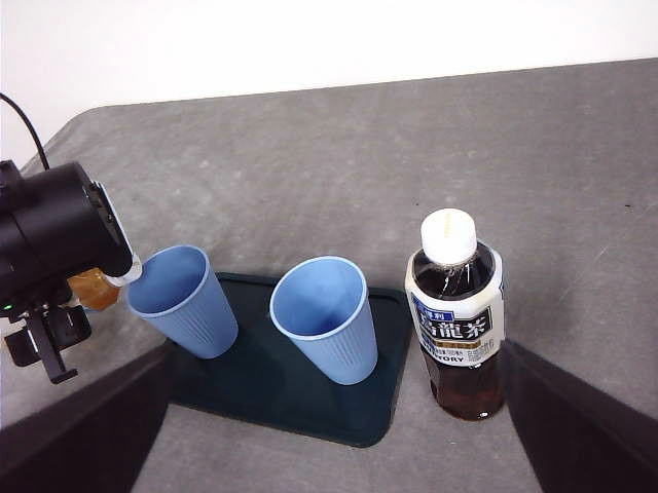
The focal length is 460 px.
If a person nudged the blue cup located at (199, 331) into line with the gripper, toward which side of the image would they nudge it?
Right.
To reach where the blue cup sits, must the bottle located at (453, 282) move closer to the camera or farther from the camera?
Farther.
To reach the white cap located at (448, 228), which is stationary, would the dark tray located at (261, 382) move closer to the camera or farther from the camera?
Closer.
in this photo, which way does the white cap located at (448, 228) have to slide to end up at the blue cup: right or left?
Left.
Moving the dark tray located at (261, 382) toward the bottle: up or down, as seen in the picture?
Up.
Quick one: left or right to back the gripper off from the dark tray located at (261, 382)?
Right.
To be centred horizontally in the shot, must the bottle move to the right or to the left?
Left.
